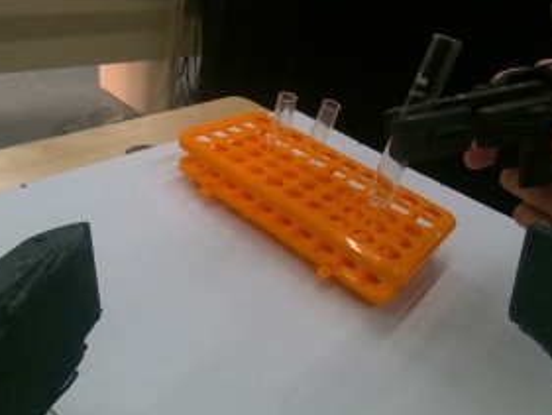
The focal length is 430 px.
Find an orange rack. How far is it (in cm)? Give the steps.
Pixel: (291, 185)
Endpoints: (181, 135), (421, 264)
Span in the image = sqrt((421 - 181)^2 + (264 - 135)^2) = 272 px
Real span: about 24.2 cm
Distance from the camera = focal length * real span / span in the image = 430 * 24.2 / 272 = 38.3 cm
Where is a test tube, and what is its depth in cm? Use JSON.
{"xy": [442, 50], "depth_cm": 22.0}
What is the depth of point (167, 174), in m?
0.434
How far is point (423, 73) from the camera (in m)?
0.229
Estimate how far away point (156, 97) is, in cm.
188.1
